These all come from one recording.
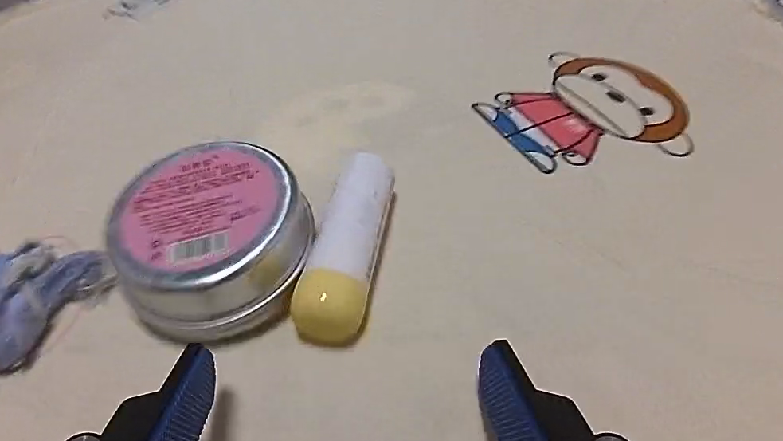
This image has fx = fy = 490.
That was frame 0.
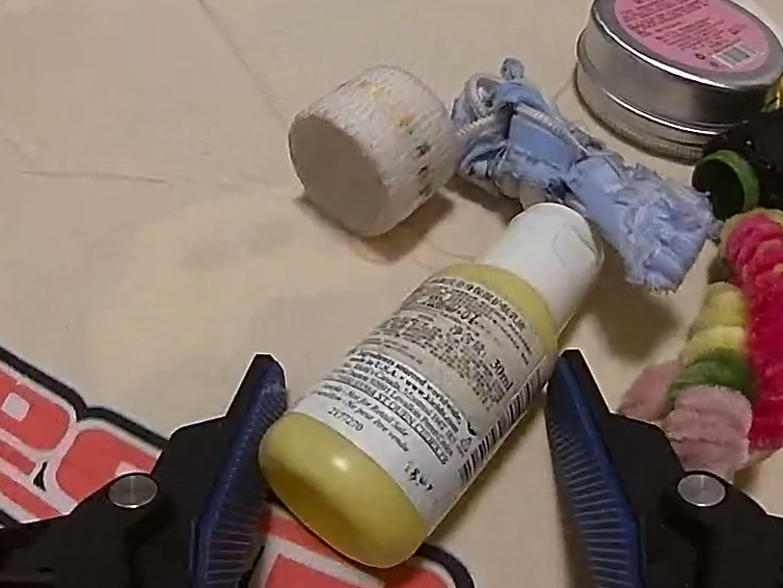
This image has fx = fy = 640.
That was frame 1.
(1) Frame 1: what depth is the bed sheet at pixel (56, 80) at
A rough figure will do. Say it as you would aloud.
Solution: Eight inches.
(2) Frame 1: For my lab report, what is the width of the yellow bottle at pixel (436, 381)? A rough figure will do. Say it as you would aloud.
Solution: One inch.
